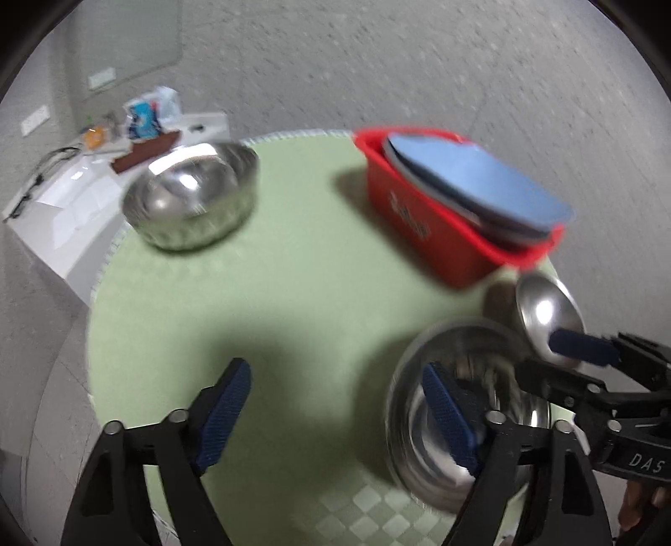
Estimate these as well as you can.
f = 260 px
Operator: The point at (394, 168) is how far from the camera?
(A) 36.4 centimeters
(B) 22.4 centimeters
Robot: B
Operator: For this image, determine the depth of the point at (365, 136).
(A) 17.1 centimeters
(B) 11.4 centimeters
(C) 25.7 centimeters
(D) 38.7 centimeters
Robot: C
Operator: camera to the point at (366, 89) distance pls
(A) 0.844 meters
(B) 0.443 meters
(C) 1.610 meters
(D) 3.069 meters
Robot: B
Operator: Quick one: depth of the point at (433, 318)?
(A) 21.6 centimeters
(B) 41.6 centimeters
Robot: A
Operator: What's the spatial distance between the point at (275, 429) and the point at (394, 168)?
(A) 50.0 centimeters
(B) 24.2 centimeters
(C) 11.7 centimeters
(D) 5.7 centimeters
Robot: B
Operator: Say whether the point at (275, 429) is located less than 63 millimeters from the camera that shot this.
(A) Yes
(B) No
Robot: B
